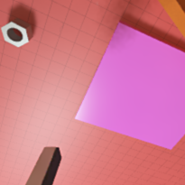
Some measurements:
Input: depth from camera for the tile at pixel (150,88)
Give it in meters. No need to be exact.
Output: 0.17
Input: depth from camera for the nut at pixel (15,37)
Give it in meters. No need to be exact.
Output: 0.17
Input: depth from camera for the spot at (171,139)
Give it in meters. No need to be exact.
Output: 0.21
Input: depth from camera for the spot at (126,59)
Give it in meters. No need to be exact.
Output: 0.16
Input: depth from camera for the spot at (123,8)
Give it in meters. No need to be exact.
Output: 0.14
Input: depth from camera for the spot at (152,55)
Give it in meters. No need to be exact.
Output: 0.15
